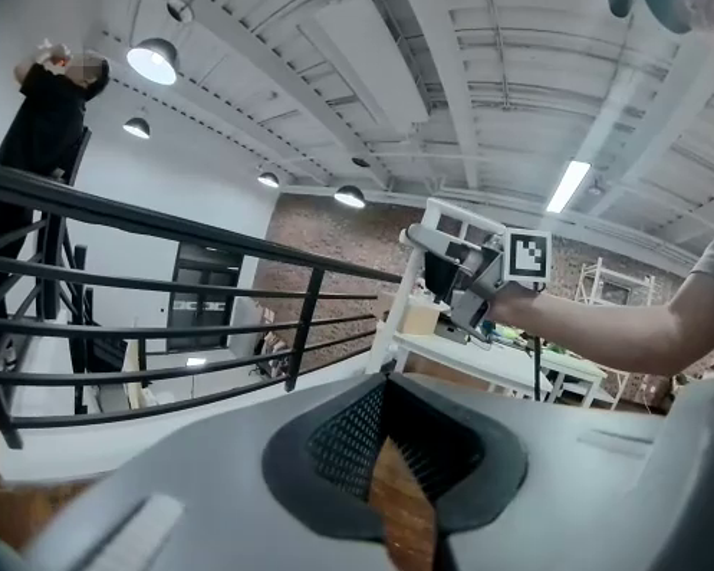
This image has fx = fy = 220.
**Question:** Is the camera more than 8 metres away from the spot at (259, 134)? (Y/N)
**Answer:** N

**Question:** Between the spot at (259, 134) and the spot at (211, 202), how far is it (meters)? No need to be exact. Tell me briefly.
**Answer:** ~2.3 metres

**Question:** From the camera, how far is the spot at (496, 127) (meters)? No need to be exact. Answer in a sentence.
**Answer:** I'd estimate 1.9 metres.

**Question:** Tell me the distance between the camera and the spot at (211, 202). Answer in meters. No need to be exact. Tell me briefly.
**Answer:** 4.8 metres or so.

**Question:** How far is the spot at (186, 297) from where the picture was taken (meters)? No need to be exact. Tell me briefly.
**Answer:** Close to 5.3 metres.

